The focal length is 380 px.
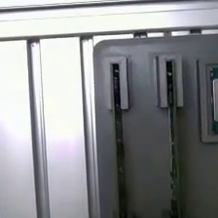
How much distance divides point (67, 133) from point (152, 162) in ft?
0.213

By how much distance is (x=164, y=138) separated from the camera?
0.270 metres

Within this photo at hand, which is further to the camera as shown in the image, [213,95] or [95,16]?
[95,16]

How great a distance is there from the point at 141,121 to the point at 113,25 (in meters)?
0.072

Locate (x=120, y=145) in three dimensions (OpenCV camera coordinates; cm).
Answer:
(0.8, 2.5, 26.6)

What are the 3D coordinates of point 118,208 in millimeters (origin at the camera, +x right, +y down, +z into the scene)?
(6, 68, 261)

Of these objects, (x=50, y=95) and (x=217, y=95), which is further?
(x=50, y=95)

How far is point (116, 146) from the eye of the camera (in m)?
0.259

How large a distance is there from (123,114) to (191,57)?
6.1 centimetres

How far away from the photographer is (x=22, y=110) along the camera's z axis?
28.3cm

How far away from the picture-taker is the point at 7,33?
282mm

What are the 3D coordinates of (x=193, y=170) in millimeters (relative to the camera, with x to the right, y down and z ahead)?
(60, 44, 271)

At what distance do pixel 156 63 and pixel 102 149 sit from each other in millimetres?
71

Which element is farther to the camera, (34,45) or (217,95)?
(34,45)

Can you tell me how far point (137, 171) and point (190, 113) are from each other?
0.055 meters

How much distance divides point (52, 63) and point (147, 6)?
81mm

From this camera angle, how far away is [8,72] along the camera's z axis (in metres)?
0.283

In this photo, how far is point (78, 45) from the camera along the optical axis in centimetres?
28.2

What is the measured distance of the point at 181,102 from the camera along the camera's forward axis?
24.8 centimetres

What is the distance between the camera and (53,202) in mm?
283

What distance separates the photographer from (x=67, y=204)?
283 mm
